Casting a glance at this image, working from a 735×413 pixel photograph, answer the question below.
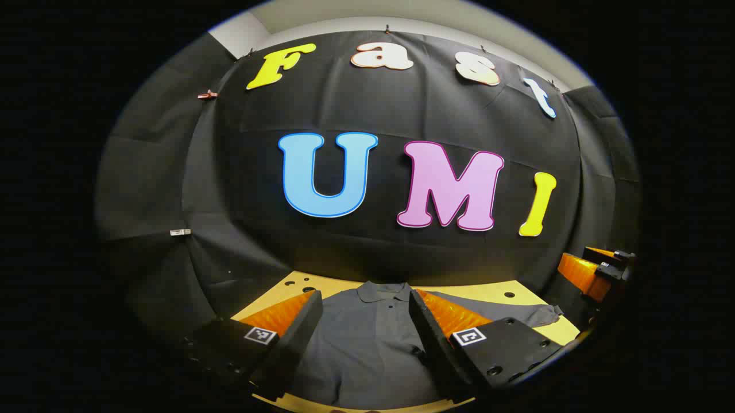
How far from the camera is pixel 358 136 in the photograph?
0.538 metres

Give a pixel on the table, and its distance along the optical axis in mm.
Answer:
(488, 291), 573 mm

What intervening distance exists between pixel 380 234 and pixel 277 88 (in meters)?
0.786

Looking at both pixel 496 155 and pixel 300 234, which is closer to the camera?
pixel 496 155

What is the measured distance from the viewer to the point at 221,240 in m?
0.613

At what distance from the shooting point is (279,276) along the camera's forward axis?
75.0 cm

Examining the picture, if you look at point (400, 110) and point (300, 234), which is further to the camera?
point (300, 234)

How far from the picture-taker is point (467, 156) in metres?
0.499

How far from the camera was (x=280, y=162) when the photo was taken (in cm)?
58.4

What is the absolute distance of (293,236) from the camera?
2.174ft

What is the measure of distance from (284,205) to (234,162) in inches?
12.94

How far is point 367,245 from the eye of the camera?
2.064 feet

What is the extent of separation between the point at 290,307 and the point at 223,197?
799mm

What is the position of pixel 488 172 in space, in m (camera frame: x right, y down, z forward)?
(0.386, -0.139, 0.482)

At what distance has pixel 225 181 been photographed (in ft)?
2.035

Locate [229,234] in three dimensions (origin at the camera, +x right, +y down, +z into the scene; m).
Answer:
(-0.614, 0.120, 0.646)

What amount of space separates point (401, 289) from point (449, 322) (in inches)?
24.04
